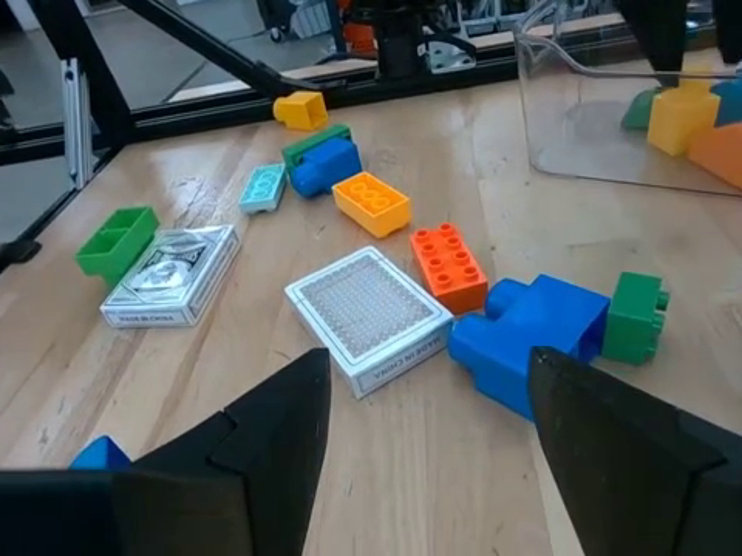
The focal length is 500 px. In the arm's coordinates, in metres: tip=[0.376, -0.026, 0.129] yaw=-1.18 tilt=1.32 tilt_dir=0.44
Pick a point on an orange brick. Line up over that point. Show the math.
Orange brick: at (447, 264)
Spot straight below the gripper: below the image
Offset right in the image ≈ 0.013 m
Offset up in the image ≈ 0.174 m
Image right, in the arm's axes = (cos(yaw), sin(yaw)) = (cos(-1.18), sin(-1.18)) = (0.381, -0.925)
Image up, in the arm's axes = (-sin(yaw), cos(yaw)) = (0.925, 0.381)
Move = offset right × image right + offset up × image up = 0.013 × (0.381, -0.925) + 0.174 × (0.925, 0.381) = (0.166, 0.054) m
Goal = tip + move = (0.376, -0.026) + (0.166, 0.054) = (0.542, 0.028) m
Distance to move = √(0.166² + 0.054²) = 0.175 m
Already lined up (within 0.02 m)? 0.175 ≥ 0.02, so no
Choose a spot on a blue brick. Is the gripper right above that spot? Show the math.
Blue brick: at (532, 334)
Spot straight below the gripper: below the image
Offset right in the image ≈ 0.046 m
Offset up in the image ≈ 0.098 m
Image right, in the arm's axes = (cos(yaw), sin(yaw)) = (cos(-1.18), sin(-1.18)) = (0.381, -0.925)
Image up, in the arm's axes = (-sin(yaw), cos(yaw)) = (0.925, 0.381)
Move = offset right × image right + offset up × image up = 0.046 × (0.381, -0.925) + 0.098 × (0.925, 0.381) = (0.108, -0.005) m
Goal = tip + move = (0.376, -0.026) + (0.108, -0.005) = (0.484, -0.031) m
Distance to move = √(0.108² + (-0.005)²) = 0.108 m
Lined up (within 0.02 m)? 0.108 ≥ 0.02, so no
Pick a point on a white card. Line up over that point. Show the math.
White card: at (365, 314)
Spot straight below the gripper: below the image
Offset right in the image ≈ -0.037 m
Offset up in the image ≈ 0.143 m
Image right, in the arm's axes = (cos(yaw), sin(yaw)) = (cos(-1.18), sin(-1.18)) = (0.381, -0.925)
Image up, in the arm's axes = (-sin(yaw), cos(yaw)) = (0.925, 0.381)
Move = offset right × image right + offset up × image up = -0.037 × (0.381, -0.925) + 0.143 × (0.925, 0.381) = (0.118, 0.089) m
Goal = tip + move = (0.376, -0.026) + (0.118, 0.089) = (0.494, 0.063) m
Distance to move = √(0.118² + 0.089²) = 0.148 m
Already lined up (within 0.02 m)? 0.148 ≥ 0.02, so no
